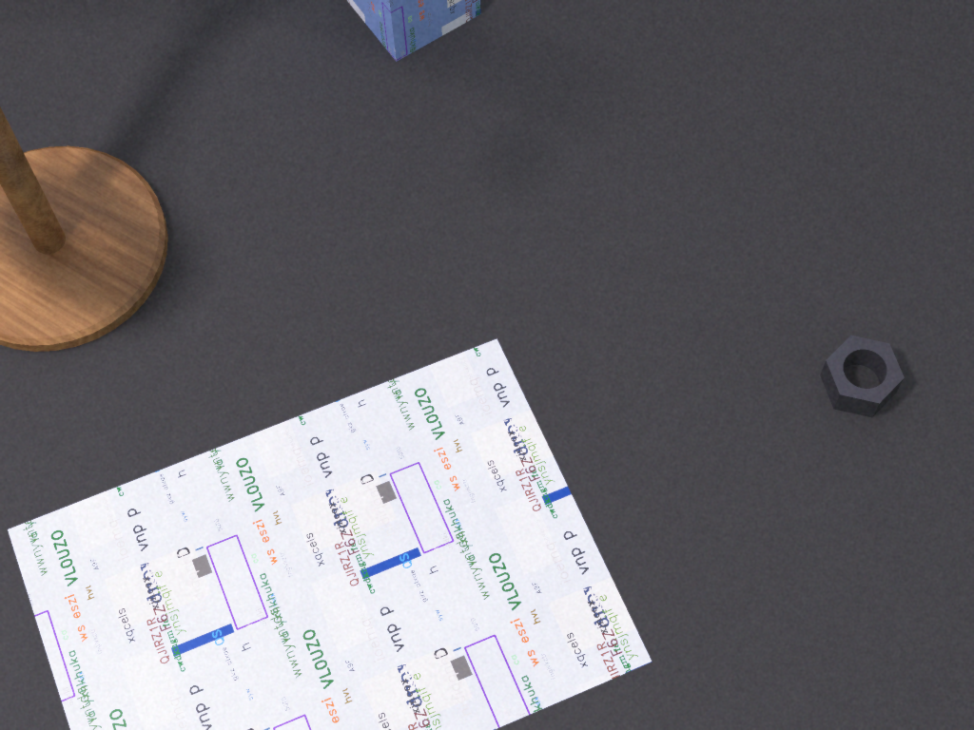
Question: Determine the distance from the spot at (193, 474) to the spot at (934, 501). I need it in m. Answer in JSON.
Answer: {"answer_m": 0.416}

Question: I need the actual distance from the nut seen at (869, 358) to the spot at (99, 158), not the on-screen one. I need it in m. Answer in JSON.
Answer: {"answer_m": 0.477}

Question: If I'm looking through this camera, how far away is the nut seen at (869, 358)? I need it in m. Answer in JSON.
Answer: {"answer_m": 0.926}

Question: For this image, determine the depth of the spot at (934, 501). I need it in m. Answer in JSON.
Answer: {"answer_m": 0.899}

Question: From the viewpoint of this shot, is the spot at (476, 491) under 1.5 meters away? Answer in JSON.
Answer: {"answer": true}

Question: From the camera, how far is the spot at (193, 474)? I need it in m. Answer in JSON.
Answer: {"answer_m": 0.914}

Question: I want to know how far the spot at (638, 110) is from the camera. I need it in m. Answer in JSON.
Answer: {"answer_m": 1.014}

Question: Looking at this photo, what's the depth of the spot at (46, 587)? I need it in m. Answer in JSON.
Answer: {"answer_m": 0.886}

